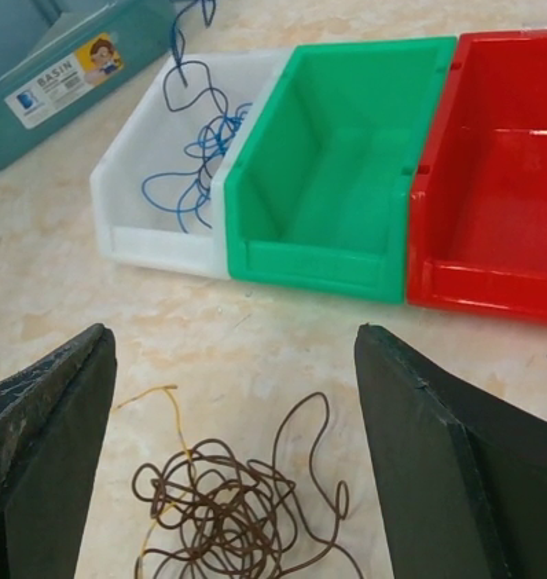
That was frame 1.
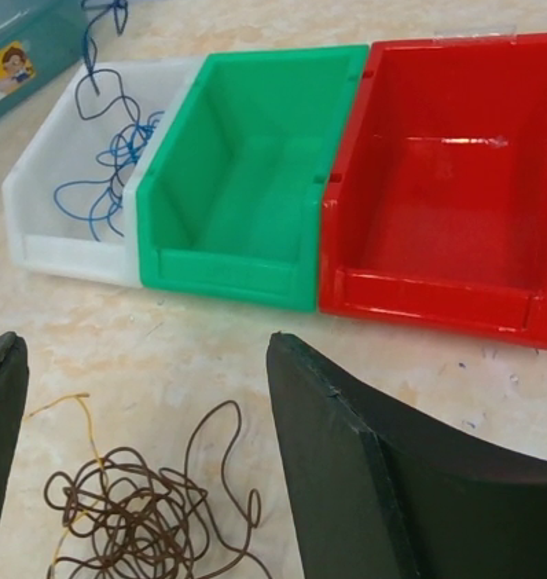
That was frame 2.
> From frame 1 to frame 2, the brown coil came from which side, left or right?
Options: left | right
right
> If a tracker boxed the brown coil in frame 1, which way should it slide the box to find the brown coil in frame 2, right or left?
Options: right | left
left
